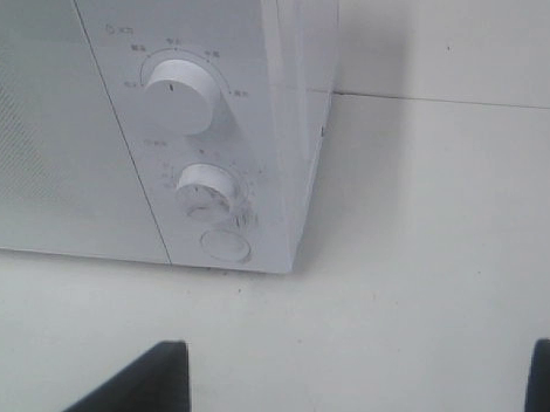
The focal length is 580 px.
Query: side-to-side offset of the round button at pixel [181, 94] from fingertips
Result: left by 8.7 cm
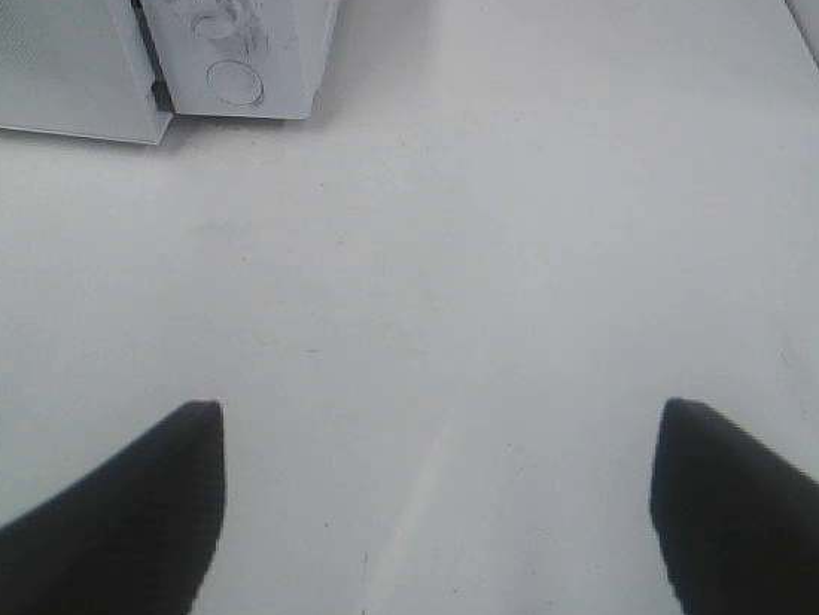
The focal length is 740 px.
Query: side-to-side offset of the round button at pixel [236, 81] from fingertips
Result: left by 12.6 cm
